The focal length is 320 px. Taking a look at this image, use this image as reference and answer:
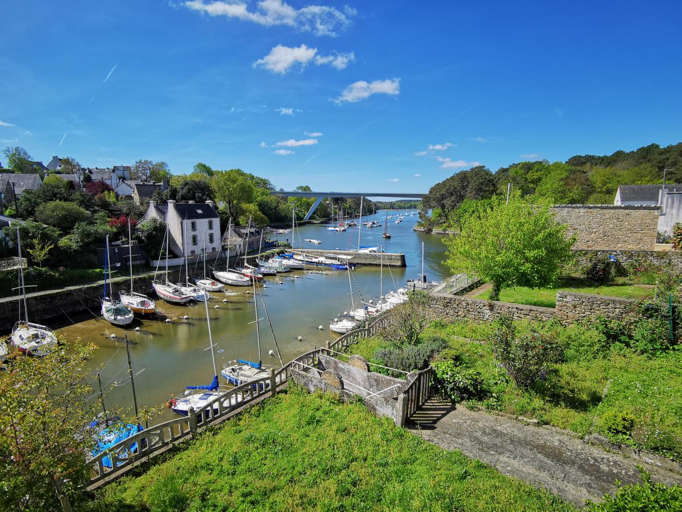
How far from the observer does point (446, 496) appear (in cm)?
517

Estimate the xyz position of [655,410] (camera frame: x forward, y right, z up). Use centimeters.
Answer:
(674, 659, -324)

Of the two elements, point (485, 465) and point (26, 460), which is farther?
point (485, 465)

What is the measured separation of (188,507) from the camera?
546cm

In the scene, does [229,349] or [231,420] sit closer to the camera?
[231,420]

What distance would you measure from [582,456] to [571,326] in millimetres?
7223

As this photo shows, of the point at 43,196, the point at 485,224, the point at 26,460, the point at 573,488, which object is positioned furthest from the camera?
the point at 43,196

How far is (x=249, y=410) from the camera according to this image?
28.8 ft

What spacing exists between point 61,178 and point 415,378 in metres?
56.5

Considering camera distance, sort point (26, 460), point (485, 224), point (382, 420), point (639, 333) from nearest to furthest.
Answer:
point (26, 460) < point (382, 420) < point (639, 333) < point (485, 224)

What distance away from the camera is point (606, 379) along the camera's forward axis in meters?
8.79

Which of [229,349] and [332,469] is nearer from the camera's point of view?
[332,469]

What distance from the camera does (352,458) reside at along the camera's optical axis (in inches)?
251

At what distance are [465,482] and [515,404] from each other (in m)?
3.18

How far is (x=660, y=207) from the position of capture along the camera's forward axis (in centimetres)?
2162

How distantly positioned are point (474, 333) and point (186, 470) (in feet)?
36.7

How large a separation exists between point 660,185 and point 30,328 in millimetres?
60926

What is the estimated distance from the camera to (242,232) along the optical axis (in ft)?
150

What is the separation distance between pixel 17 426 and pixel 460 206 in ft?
261

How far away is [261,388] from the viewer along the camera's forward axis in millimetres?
10680

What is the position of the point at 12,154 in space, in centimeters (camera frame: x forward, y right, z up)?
(6462, -6615, 2041)

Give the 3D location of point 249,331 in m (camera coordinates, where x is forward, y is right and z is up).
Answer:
(22.31, -6.38, -5.27)

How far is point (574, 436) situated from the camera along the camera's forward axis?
22.0 feet
